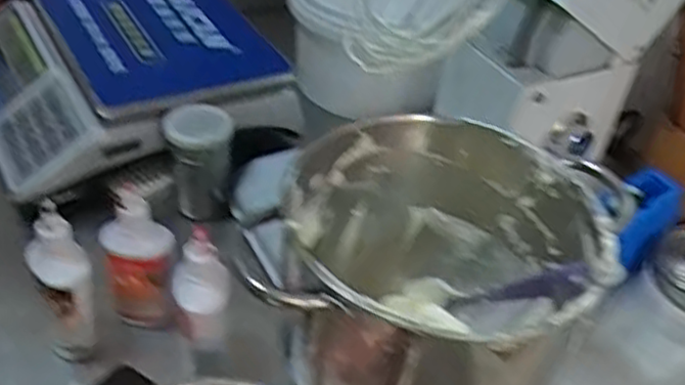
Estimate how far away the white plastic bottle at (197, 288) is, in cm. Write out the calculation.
Opposite edges: (200, 226), (200, 350)
Actual size ~ 10.0 cm
Apparent size = 350 - 226 = 124 px
Focal length ~ 730 px
Depth = focal length * actual size / apparent size = 730 * 10.0 / 124 = 58.9 cm
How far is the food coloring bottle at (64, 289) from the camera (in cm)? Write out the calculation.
Opposite edges: (40, 204), (88, 356)
Actual size ~ 13.4 cm
Apparent size = sqrt((88 - 40)**2 + (356 - 204)**2) = 159 px
Depth = focal length * actual size / apparent size = 730 * 13.4 / 159 = 61.5 cm
